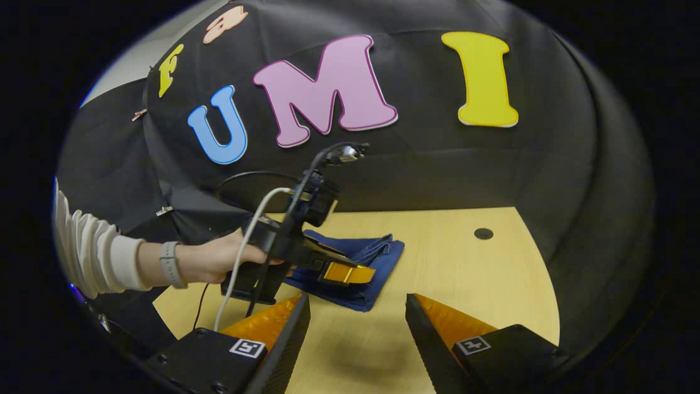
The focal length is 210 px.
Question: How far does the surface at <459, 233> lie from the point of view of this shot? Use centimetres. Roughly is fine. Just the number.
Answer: 47

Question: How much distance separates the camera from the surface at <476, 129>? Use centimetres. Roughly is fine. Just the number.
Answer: 42

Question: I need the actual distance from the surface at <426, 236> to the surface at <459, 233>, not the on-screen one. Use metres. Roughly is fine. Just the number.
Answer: 0.09

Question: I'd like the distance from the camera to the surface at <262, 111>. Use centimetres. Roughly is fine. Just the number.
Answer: 54

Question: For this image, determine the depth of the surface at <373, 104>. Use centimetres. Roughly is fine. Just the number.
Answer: 46

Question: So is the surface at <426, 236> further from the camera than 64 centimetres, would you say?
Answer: No

